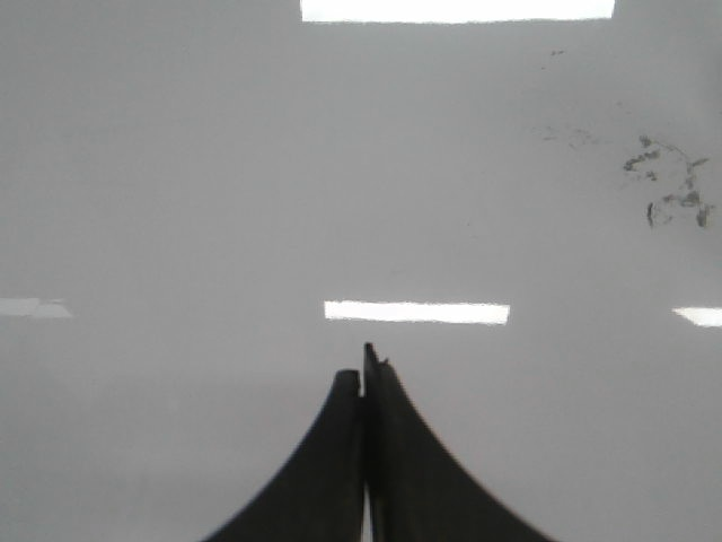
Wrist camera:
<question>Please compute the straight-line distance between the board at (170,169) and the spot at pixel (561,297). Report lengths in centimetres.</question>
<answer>About 24.8 cm.</answer>
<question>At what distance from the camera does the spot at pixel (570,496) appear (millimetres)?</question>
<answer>About 313 mm.</answer>
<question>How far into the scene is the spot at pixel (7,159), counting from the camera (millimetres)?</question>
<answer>About 346 mm.</answer>
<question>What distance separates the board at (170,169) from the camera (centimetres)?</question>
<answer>About 34.1 cm.</answer>
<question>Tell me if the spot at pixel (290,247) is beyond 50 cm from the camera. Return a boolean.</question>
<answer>False</answer>
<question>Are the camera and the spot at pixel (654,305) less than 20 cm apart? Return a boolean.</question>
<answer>False</answer>
